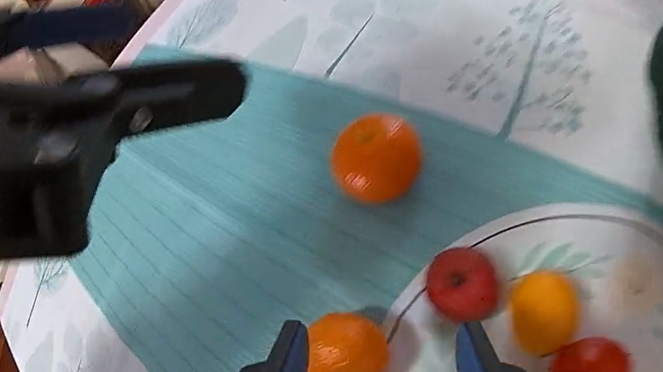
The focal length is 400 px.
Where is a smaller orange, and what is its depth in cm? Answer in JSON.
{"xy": [378, 156], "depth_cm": 18.6}
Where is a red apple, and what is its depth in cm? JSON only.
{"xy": [462, 277], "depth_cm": 16.2}
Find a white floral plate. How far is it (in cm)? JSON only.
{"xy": [650, 294], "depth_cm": 16.0}
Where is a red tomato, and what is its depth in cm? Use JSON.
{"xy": [592, 368], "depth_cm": 13.5}
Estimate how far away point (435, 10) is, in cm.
25.5
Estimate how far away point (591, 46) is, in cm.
21.3
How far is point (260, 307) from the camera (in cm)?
21.2
